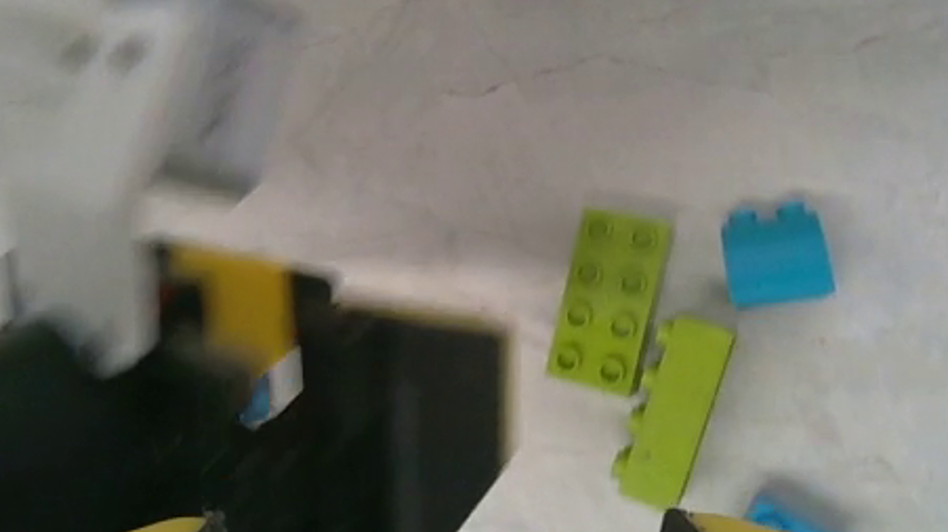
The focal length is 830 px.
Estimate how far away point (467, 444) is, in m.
0.185
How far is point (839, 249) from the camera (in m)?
0.286
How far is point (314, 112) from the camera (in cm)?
37.2
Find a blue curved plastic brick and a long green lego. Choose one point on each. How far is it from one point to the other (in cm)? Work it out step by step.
Blue curved plastic brick: pixel (776, 255), depth ~ 26.8 cm
Long green lego: pixel (621, 253), depth ~ 29.5 cm
Offset in the image plane ~ 4.5 cm
Depth offset = 29.5 - 26.8 = 2.7 cm
Straight-line distance = sqrt(offset in the image plane**2 + depth offset**2) = sqrt(4.5**2 + 2.7**2) = 5.2 cm
